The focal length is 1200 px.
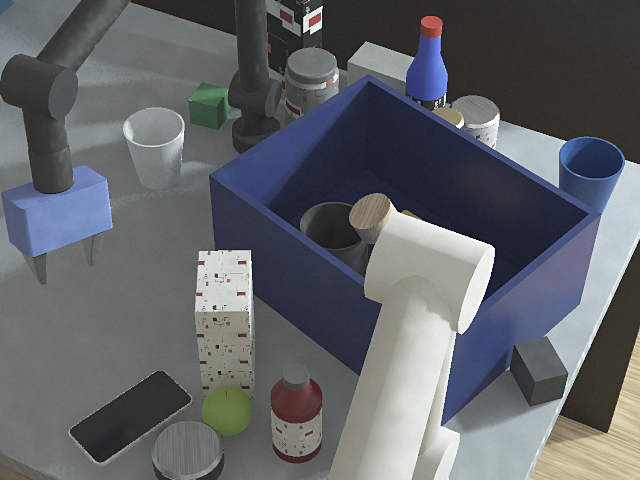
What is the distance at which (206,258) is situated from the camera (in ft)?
4.722

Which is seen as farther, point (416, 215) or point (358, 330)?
point (416, 215)

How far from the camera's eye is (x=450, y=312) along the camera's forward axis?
110.5 cm

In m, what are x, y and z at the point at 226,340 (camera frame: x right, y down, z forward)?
(-0.110, 0.119, 1.417)

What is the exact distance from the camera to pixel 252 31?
1.669 meters

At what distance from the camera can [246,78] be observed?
1731 millimetres

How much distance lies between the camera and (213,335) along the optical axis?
1.410 metres

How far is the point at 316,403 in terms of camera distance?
4.525 feet

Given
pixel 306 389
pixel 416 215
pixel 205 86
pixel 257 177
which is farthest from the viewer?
pixel 205 86

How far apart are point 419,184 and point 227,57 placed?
463 millimetres

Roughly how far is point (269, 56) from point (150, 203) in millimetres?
333

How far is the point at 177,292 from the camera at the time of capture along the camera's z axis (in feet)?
5.349

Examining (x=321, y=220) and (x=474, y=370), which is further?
(x=321, y=220)

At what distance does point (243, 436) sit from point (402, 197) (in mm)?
473

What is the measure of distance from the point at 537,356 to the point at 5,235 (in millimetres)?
763

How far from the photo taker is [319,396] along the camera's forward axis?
54.57 inches

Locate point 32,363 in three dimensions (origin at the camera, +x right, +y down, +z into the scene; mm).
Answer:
(-370, 159, 1543)

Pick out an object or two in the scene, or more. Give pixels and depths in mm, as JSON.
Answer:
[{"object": "bottle", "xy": [296, 415], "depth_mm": 1371}, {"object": "cup", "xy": [157, 159], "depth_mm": 1719}]
